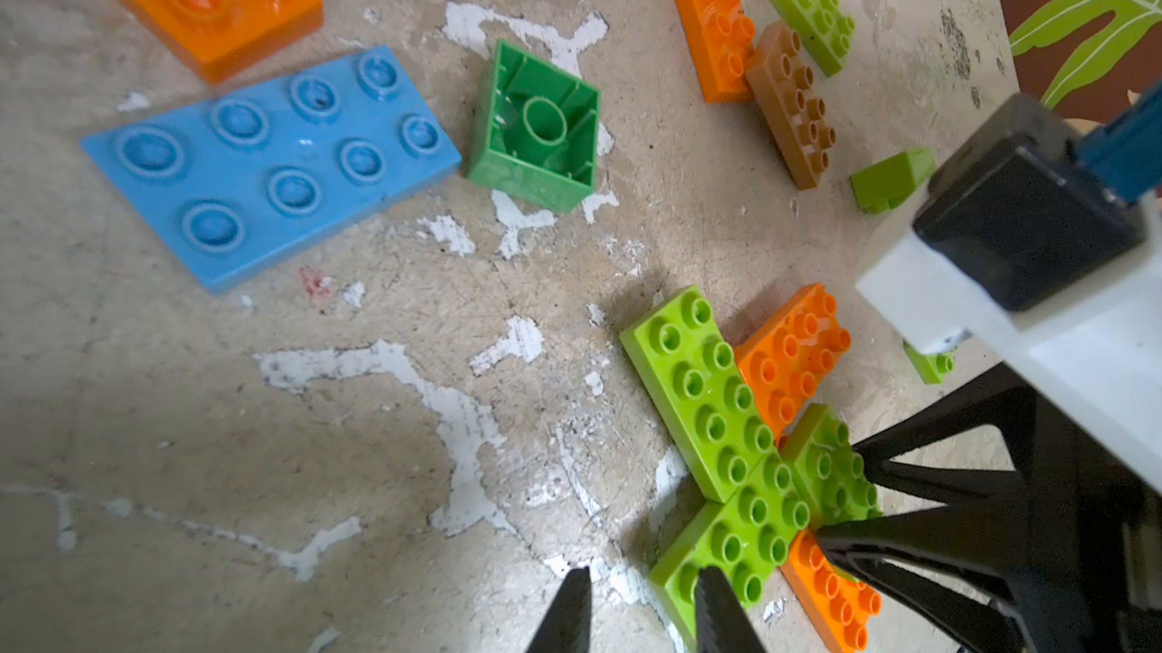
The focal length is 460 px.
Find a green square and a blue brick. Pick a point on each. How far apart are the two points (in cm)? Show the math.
Green square: at (533, 151), depth ~ 13.0 cm
Blue brick: at (251, 172), depth ~ 9.9 cm
Offset across the image ~ 5.6 cm
Depth offset = 13.0 - 9.9 = 3.1 cm
Straight-line distance = sqrt(offset across the image**2 + depth offset**2) = sqrt(5.6**2 + 3.1**2) = 6.4 cm
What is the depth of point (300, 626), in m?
0.103
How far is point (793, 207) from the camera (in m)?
0.227
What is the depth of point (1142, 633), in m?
0.089
